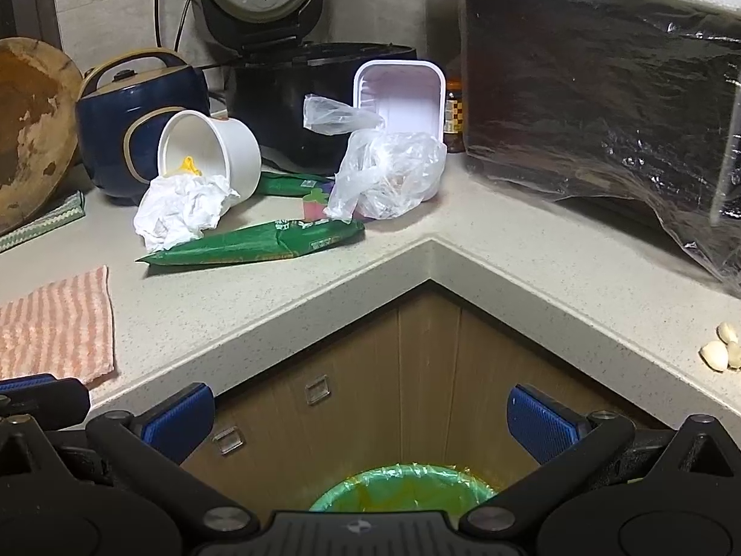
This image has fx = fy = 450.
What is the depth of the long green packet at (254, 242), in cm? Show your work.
Actual size ≈ 23.7 cm
Edges: (148, 254), (362, 230)
Size in the image = √((362 - 148)² + (254 - 230)²) = 215 px
Depth = focal length × actual size / size in the image = 450 × 23.7 / 215 = 49.6 cm
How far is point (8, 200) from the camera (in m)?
0.588
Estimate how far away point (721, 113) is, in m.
0.298
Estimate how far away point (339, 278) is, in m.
0.438
